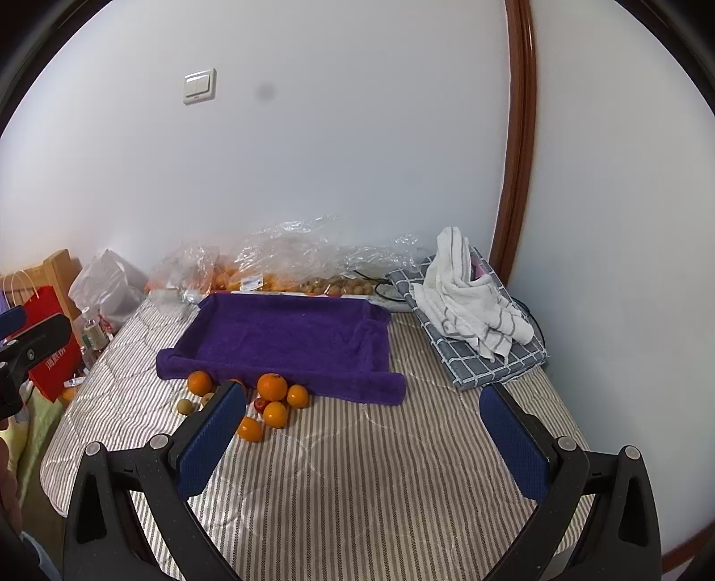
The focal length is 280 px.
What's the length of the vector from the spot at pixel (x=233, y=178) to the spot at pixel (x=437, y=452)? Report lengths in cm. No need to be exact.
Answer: 68 centimetres
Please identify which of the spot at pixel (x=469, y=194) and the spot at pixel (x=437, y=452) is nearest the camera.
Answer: the spot at pixel (x=437, y=452)
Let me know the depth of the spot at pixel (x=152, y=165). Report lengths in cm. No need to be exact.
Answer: 49 centimetres
